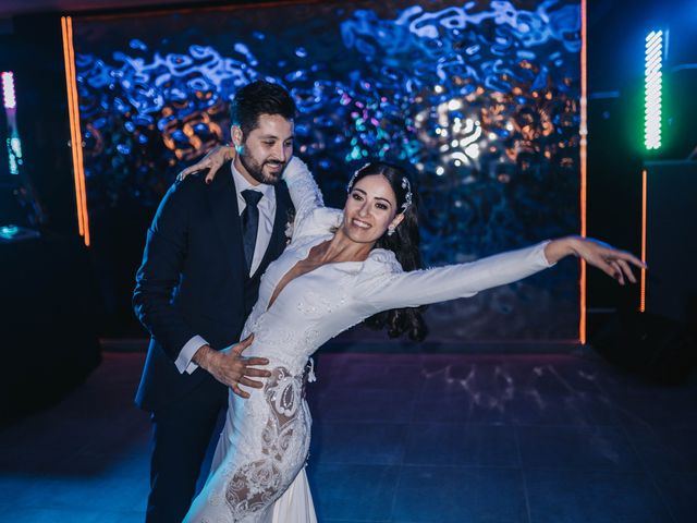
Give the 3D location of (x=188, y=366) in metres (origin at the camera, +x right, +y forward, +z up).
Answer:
(-0.45, 1.90, -0.29)

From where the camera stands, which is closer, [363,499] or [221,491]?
[221,491]

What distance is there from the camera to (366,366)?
508 centimetres

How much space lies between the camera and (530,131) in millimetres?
5211

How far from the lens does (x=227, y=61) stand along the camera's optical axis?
5449mm

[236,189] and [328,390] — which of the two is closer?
[236,189]

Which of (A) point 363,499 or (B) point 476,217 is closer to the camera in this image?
(A) point 363,499

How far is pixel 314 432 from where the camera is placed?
12.5 feet

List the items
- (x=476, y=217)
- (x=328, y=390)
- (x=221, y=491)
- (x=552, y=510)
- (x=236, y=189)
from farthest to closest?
1. (x=476, y=217)
2. (x=328, y=390)
3. (x=552, y=510)
4. (x=236, y=189)
5. (x=221, y=491)

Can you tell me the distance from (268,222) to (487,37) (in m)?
3.60

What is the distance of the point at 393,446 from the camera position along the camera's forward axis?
11.8ft

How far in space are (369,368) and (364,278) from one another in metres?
3.32

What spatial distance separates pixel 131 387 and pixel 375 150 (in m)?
2.54

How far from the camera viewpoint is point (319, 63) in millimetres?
5328

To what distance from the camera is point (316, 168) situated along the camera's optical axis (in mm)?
5418

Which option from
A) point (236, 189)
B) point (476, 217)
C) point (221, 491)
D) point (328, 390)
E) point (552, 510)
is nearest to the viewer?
point (221, 491)

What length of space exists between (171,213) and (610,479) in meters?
2.35

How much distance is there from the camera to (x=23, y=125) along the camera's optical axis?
5.71m

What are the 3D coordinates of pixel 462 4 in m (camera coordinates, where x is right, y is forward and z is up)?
(0.86, 5.15, 1.95)

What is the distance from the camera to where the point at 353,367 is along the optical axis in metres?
5.05

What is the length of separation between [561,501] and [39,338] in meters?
3.18

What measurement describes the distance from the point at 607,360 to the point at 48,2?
5.01 metres

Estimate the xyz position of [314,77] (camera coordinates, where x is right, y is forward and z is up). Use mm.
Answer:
(-270, 5344, 1444)
